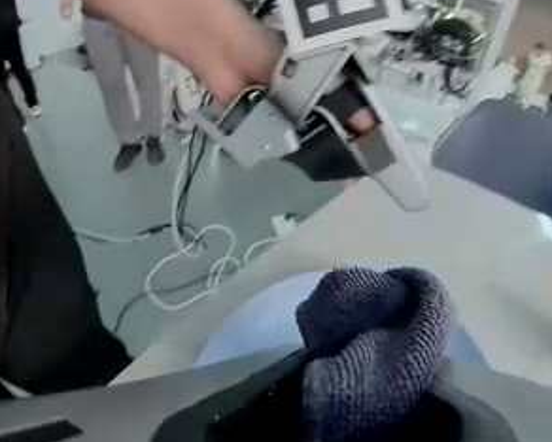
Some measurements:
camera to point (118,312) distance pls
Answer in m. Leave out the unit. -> 1.141
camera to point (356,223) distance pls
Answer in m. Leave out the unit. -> 0.369
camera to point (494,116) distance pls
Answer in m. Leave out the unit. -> 0.615
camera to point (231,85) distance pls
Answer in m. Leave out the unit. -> 0.186
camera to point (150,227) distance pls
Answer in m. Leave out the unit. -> 1.449
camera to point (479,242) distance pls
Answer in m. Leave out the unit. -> 0.340
